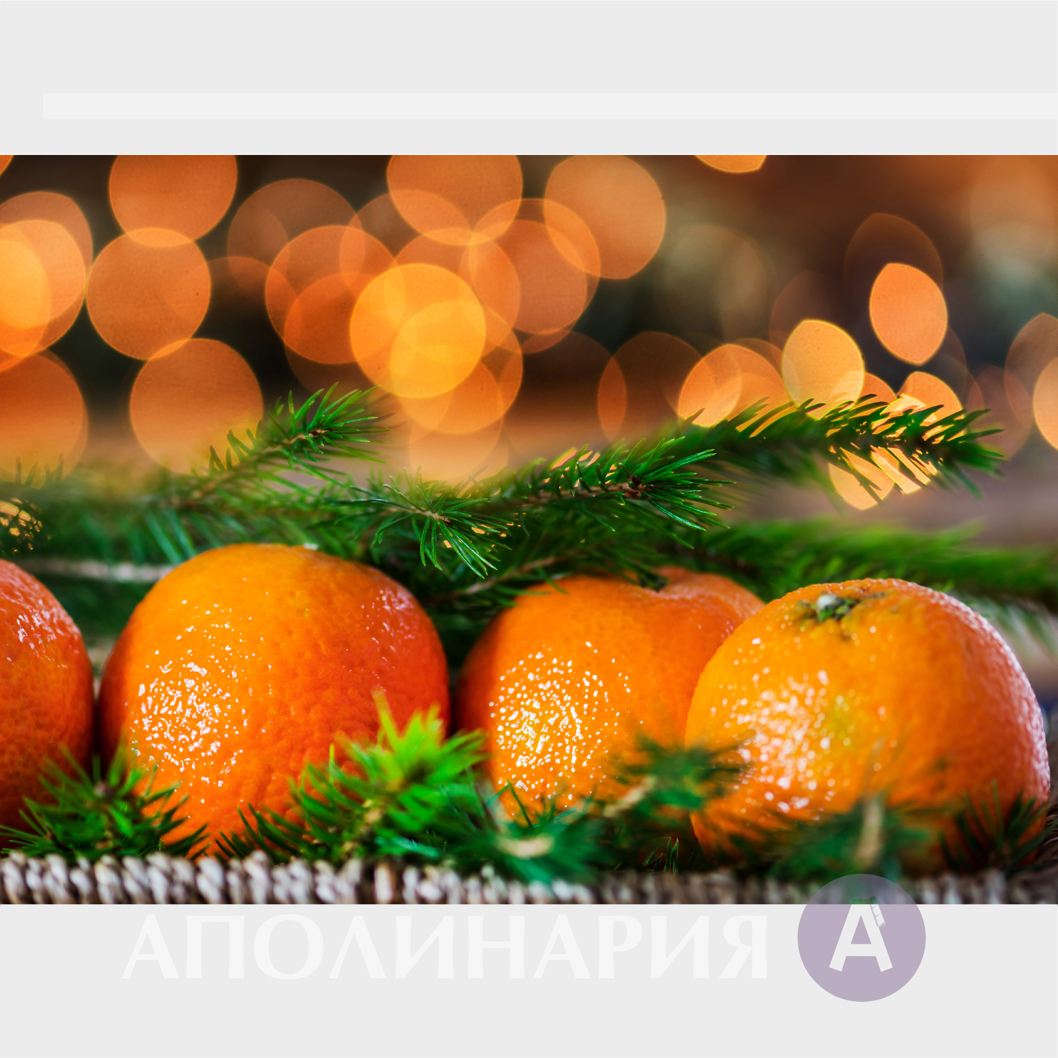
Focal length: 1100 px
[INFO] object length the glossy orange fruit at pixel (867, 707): 0.06 m.
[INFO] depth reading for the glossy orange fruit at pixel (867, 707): 0.19 m.
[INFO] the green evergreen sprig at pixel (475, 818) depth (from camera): 0.21 m.
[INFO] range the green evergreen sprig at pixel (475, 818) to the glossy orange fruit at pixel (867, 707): 0.08 m.
